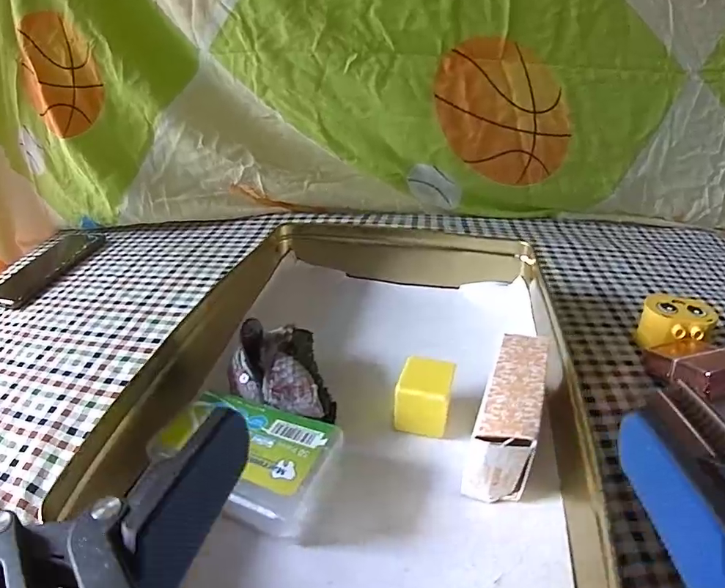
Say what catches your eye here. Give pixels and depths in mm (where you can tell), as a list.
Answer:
- clear plastic case (284, 465)
- patterned carton (508, 417): 166 mm
- gold tin tray (574, 370)
- yellow cube (424, 395): 204 mm
- dark crumpled wrapper (281, 366): 217 mm
- dark phone-like bar (46, 271): 398 mm

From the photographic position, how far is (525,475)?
0.544ft

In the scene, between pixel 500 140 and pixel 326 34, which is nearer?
pixel 326 34

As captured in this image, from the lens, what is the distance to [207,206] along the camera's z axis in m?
0.498

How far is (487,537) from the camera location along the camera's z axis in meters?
0.160

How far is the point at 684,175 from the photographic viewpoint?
1.441ft

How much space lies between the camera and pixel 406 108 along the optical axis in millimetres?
424

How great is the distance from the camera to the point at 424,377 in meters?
0.214

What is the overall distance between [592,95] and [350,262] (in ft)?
1.051

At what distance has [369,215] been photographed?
511 millimetres

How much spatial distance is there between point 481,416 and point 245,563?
114 millimetres

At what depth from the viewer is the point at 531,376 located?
0.188 meters

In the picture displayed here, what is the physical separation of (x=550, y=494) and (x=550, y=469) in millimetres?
15

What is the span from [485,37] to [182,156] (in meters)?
0.350

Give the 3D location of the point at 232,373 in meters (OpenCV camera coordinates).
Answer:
(-0.068, 0.040, 0.221)

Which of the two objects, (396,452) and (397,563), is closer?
(397,563)

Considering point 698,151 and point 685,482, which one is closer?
point 685,482

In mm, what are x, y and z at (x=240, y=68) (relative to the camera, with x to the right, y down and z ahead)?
(-136, -233, 417)
